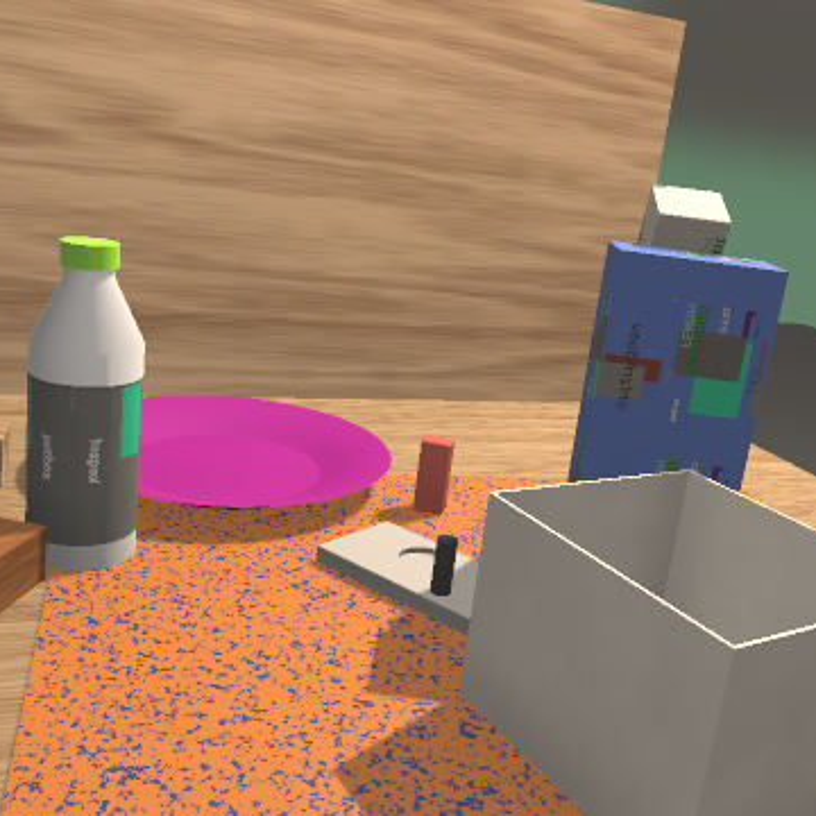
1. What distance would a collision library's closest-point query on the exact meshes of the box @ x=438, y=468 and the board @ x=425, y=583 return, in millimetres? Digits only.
52
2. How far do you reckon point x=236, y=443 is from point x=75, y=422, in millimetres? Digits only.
252
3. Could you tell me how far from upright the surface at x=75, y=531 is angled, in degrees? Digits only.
0
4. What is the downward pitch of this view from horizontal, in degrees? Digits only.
16
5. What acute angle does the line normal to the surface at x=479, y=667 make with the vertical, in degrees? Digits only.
90
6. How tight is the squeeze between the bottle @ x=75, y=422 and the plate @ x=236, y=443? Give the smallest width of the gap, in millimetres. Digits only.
9
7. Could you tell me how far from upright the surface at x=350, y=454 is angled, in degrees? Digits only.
69
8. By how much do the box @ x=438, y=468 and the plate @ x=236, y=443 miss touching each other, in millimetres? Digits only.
23
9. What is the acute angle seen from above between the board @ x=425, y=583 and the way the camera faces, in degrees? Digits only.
52
